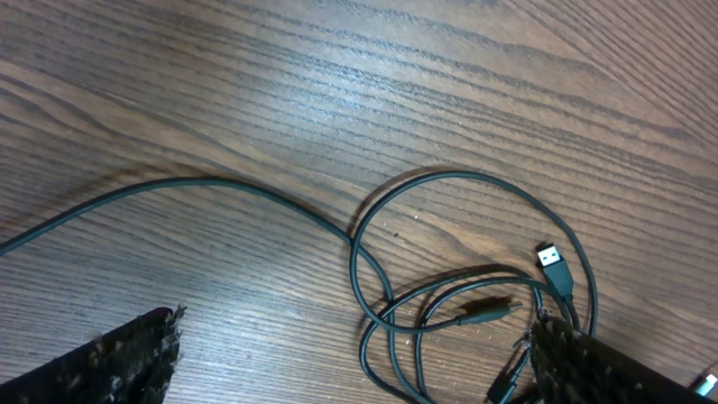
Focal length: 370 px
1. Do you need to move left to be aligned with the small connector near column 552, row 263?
No
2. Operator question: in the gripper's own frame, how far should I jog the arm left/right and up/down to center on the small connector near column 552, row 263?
Right 13.2 centimeters; down 7.4 centimeters
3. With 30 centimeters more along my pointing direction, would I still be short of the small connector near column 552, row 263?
No
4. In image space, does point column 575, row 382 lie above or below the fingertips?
Below
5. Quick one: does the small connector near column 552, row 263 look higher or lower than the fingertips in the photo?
Higher
